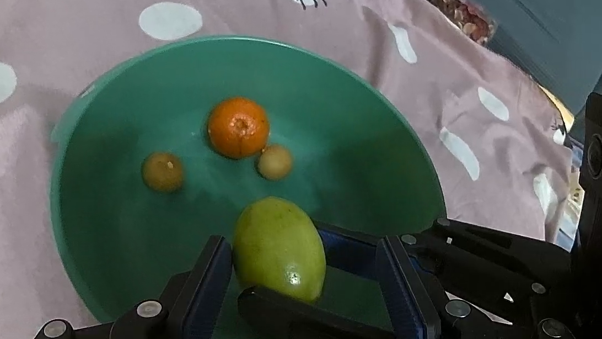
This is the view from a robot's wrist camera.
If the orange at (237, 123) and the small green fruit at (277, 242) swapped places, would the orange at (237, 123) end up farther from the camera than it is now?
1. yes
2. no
2. no
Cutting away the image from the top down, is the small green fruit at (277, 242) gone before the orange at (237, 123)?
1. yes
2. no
2. no
